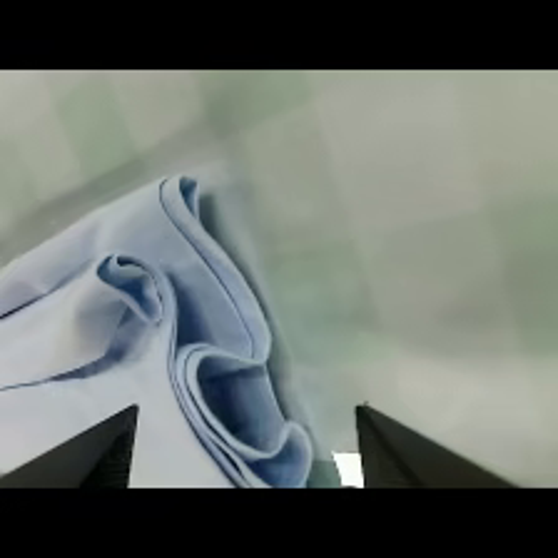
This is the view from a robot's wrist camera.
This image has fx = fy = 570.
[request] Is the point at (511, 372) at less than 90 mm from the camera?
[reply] no
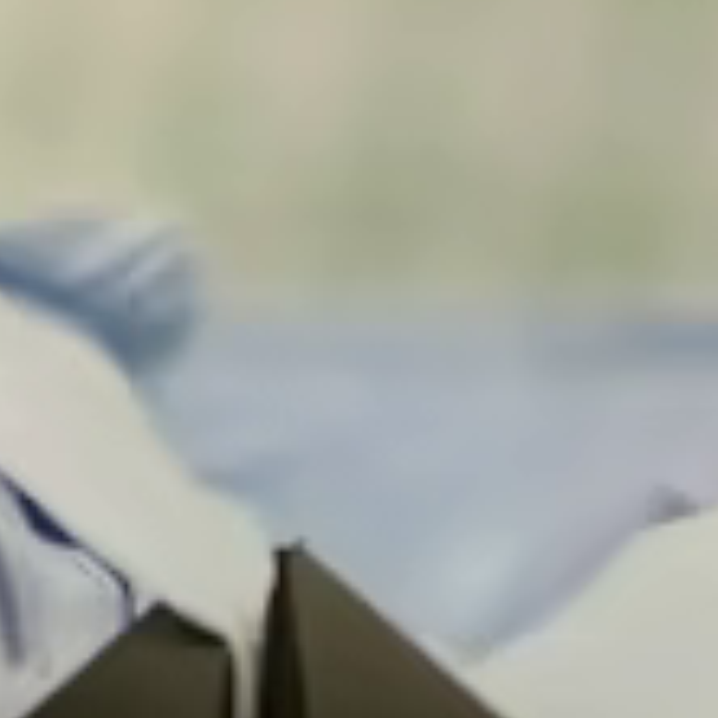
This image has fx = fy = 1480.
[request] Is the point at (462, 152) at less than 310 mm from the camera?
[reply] no
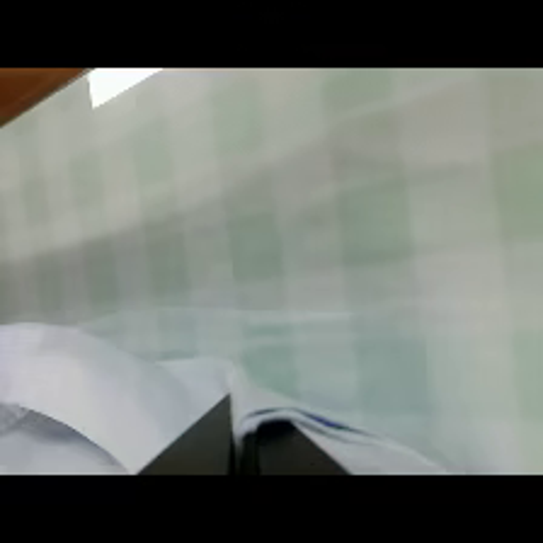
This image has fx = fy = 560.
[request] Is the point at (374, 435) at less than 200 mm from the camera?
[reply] no
